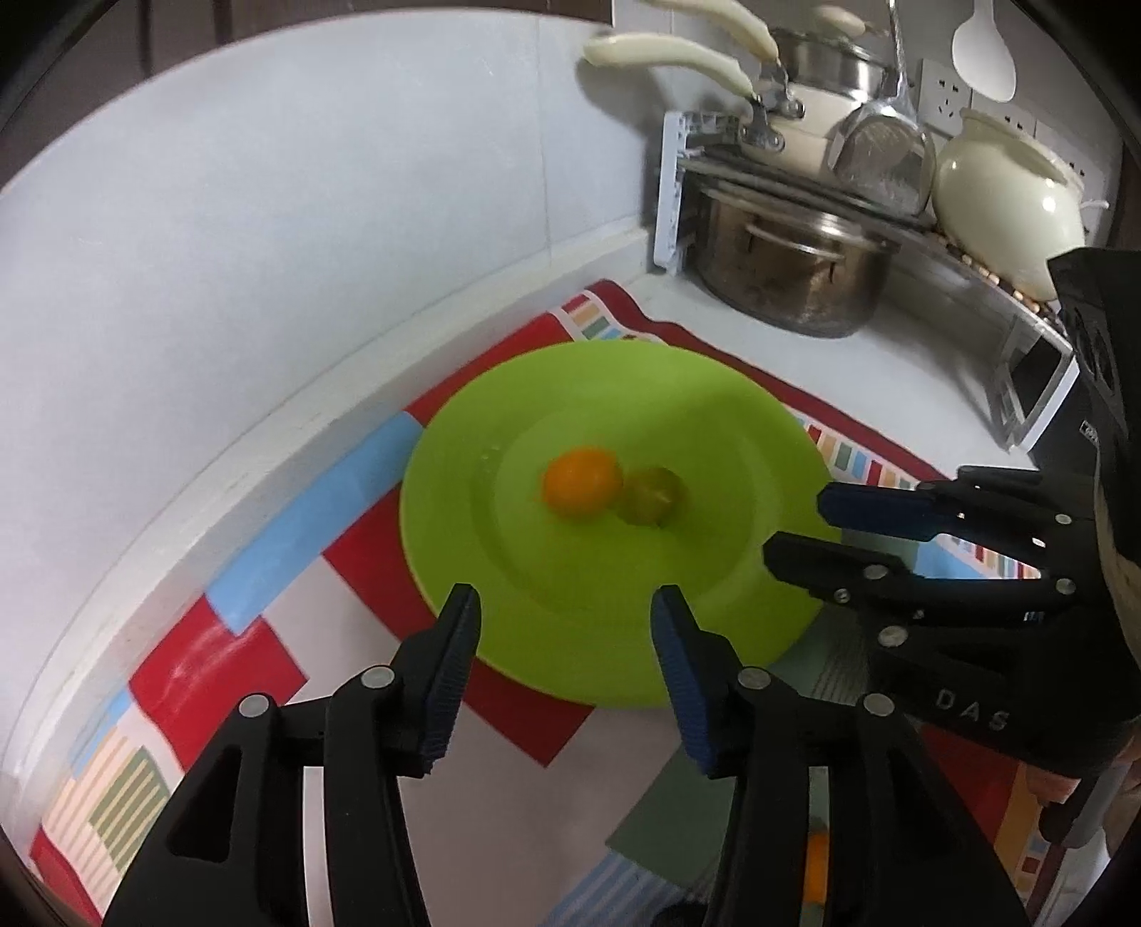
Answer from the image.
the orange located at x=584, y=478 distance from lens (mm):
199
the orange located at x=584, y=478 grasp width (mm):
37
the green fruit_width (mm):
27
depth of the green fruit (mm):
197
